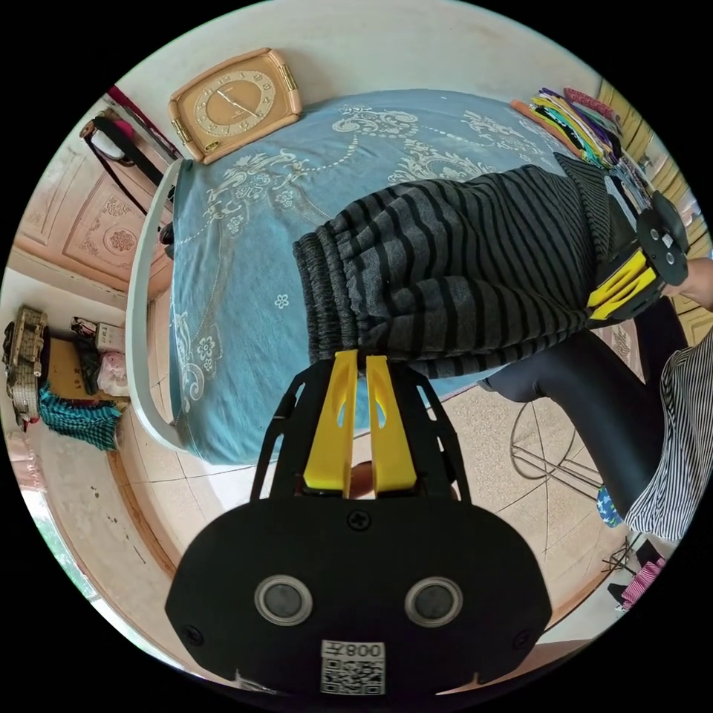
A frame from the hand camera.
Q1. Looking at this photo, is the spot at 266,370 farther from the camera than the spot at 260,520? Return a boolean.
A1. True

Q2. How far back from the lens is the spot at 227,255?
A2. 0.356 m

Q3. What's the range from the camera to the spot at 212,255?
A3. 0.361 m

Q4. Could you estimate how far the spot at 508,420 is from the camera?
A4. 0.872 m

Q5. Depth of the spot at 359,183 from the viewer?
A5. 0.346 m

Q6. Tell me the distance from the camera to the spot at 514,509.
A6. 0.788 m

